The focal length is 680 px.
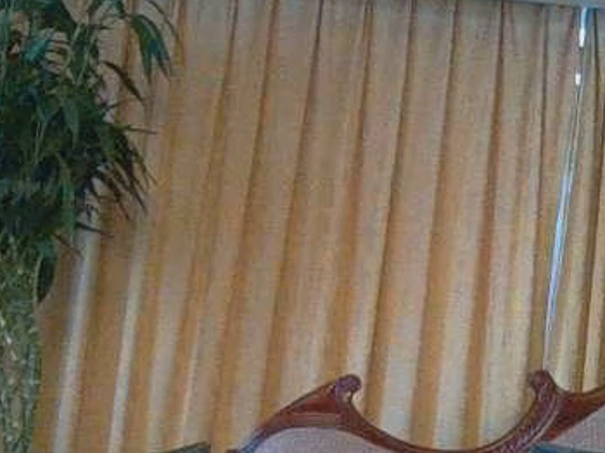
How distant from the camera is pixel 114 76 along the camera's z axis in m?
2.668

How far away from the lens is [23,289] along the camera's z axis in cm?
194.3

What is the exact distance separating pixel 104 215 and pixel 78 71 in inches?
26.76

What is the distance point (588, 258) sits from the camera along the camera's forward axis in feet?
8.053

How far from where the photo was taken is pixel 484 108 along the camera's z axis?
2.568 meters

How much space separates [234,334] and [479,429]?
0.961 meters

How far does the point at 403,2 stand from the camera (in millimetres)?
2660

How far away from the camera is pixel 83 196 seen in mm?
2121

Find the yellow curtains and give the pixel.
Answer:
[474,203]

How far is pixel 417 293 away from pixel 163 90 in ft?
4.012

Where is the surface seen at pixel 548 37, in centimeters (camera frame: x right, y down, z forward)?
(92.9, -70.9, 259.3)

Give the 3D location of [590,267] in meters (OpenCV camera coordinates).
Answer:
(1.061, 0.148, 2.450)

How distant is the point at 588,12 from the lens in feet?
8.572

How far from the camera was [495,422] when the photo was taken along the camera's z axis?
7.728 feet

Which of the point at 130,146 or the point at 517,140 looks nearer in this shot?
the point at 130,146

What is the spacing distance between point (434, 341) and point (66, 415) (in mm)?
1376

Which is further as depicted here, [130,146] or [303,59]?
[303,59]
